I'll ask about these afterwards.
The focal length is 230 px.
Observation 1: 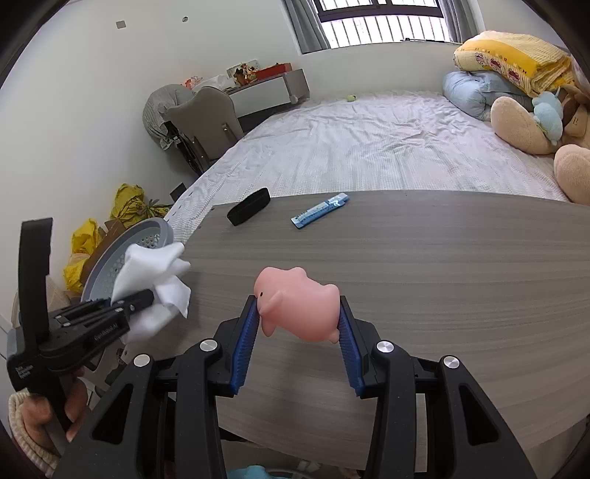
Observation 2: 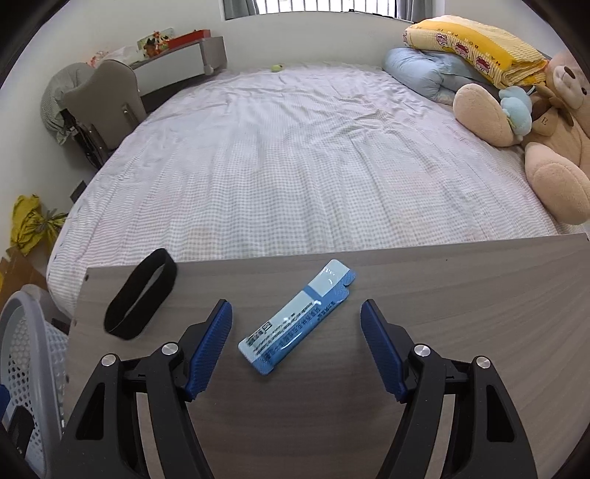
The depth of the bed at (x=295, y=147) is 15.8 inches.
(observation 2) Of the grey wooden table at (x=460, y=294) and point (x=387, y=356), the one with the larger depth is the grey wooden table at (x=460, y=294).
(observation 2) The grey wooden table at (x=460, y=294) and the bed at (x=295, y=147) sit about 14.8 inches from each other.
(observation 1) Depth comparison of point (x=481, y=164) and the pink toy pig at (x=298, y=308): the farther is point (x=481, y=164).
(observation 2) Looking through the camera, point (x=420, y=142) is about 16.6 inches away.
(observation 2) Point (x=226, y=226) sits 11.9 inches from the camera.
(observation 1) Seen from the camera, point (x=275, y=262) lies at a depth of 10.1 inches.
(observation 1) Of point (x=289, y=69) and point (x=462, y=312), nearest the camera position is point (x=462, y=312).
